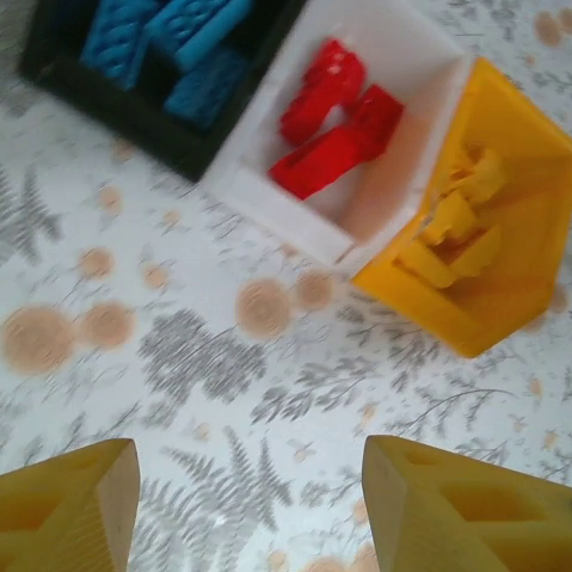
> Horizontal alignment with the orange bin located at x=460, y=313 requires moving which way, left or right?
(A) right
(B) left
A
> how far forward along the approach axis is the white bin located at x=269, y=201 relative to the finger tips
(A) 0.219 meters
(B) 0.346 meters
A
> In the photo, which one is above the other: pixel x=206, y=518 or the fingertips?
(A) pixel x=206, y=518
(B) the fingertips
B
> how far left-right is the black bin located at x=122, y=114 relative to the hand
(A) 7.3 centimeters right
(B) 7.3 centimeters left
B
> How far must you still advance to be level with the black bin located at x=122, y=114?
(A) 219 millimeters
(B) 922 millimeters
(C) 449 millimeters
A
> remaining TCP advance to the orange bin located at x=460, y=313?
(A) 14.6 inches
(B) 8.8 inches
B
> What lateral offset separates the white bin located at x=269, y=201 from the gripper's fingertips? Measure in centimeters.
1.4 centimeters right.
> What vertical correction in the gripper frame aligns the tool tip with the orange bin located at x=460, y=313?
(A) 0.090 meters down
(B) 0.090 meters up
A
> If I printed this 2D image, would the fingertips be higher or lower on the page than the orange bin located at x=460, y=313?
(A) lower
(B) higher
A
